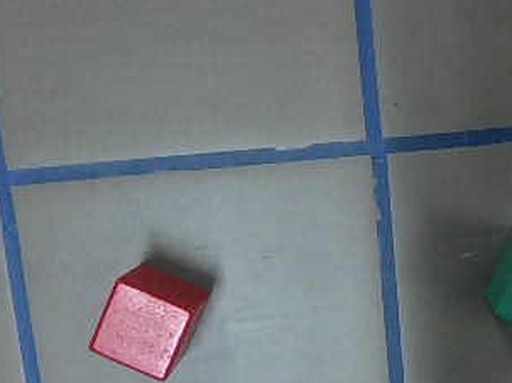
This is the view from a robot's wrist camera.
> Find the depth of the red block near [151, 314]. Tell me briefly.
Relative to the camera, the red block near [151, 314] sits at a depth of 18.0 inches.
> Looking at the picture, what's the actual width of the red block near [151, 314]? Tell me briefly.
Width-wise, the red block near [151, 314] comes in at 2.1 inches.
